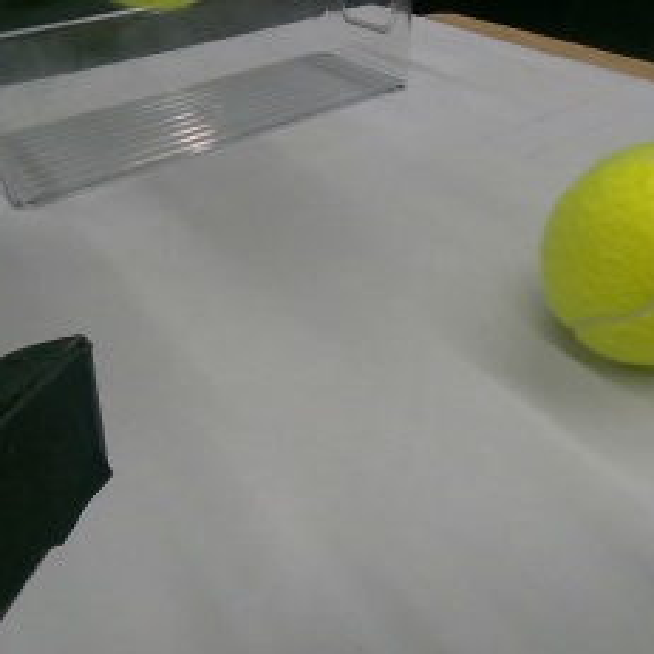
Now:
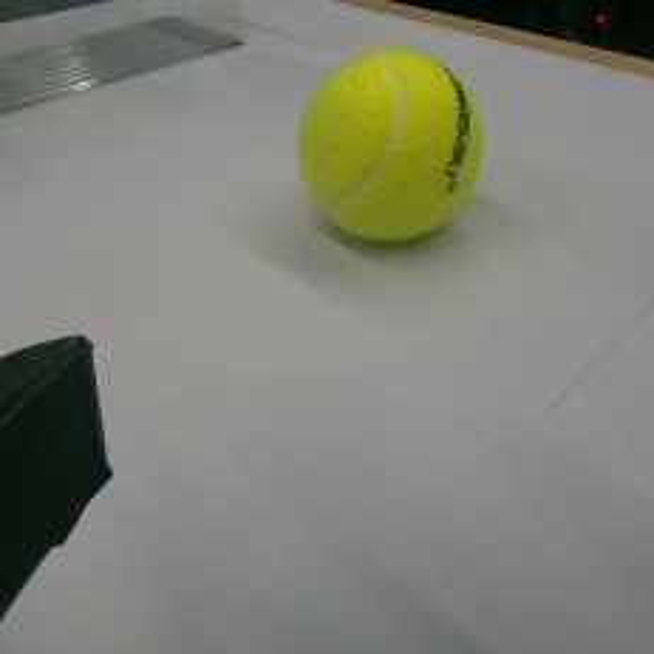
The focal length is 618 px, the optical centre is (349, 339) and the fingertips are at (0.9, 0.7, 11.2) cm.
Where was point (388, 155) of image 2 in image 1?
out of view
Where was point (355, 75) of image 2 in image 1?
[644, 179]
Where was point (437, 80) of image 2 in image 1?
out of view
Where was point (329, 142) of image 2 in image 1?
[605, 259]
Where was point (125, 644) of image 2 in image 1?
out of view
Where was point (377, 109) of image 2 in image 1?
out of view
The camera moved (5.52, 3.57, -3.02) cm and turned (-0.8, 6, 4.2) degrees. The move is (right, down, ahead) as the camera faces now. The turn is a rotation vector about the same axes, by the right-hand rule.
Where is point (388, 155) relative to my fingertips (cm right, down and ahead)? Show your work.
Match in image 1: out of view, so can't triangulate
Depth by eye ≈ 19.4 cm
Right of the camera = (x - centre x) × depth / focal length = (388 - 349) × 19.4 / 618 = 1.2 cm
Down from the camera = (y - centre y) × depth / focal length = (155 - 339) × 19.4 / 618 = -5.8 cm
From the fingertips = (right, down, depth) - fingertips = (1.2, -5.8, 19.4) - (0.9, 0.7, 11.2) = (0.3, -6.5, 8.2) cm
If I closed now, would that point be between the fingertips? no
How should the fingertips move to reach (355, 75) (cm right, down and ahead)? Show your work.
Match in image 1: (644, 179)
Lens distortion: small
Corrected for the turn = (644, 179) rotated by (0.8, -6, -4.2) degrees = (557, 159)
Shift in x = 557 - 355 = 202 px
Pixels from centre = 557 - 349 = 208 px
Depth = (focal length × move right - pixels from centre × move ahead) / shift = (618 × 5.52 - 208 × (-3.02)) / 202 = (3411.36 - (-628.16)) / 202 = 4039.52 / 202 = 20.0 cm
Right of the camera = (x - centre x) × depth / focal length = (355 - 349) × 20.0 / 618 = 0.2 cm
Down from the camera = (y - centre y) × depth / focal length = (75 - 339) × 20.0 / 618 = -8.5 cm
From the fingertips = (right, down, depth) - fingertips = (0.2, -8.5, 20.0) - (0.9, 0.7, 11.2) = (-0.7, -9.2, 8.8) cm
If I closed now, would that point be between the fingertips? no
